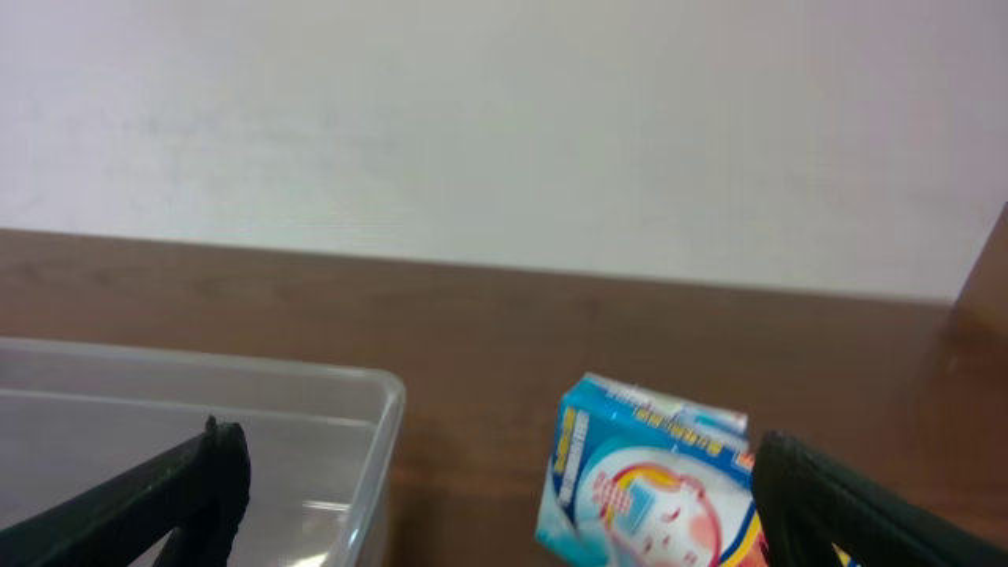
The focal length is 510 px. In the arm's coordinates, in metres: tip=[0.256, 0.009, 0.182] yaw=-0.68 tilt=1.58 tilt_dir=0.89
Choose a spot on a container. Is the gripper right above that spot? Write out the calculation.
Container: pixel (103, 403)
Where the gripper would land: below the picture
Offset right in the picture: about -0.220 m
Offset up in the picture: about 0.155 m
Picture right, in the arm's axes = (cos(yaw), sin(yaw)) = (cos(-0.68), sin(-0.68)) = (0.778, -0.629)
Picture up, in the arm's axes = (-sin(yaw), cos(yaw)) = (0.629, 0.778)
Move = offset right * picture right + offset up * picture up = -0.220 * (0.778, -0.629) + 0.155 * (0.629, 0.778) = (-0.074, 0.259) m
Target = tip + move = (0.256, 0.009) + (-0.074, 0.259) = (0.182, 0.268) m
Length of the move = sqrt((-0.074)^2 + 0.259^2) = 0.269 m
Lined up (within 0.02 m)? 0.269 >= 0.02, so no
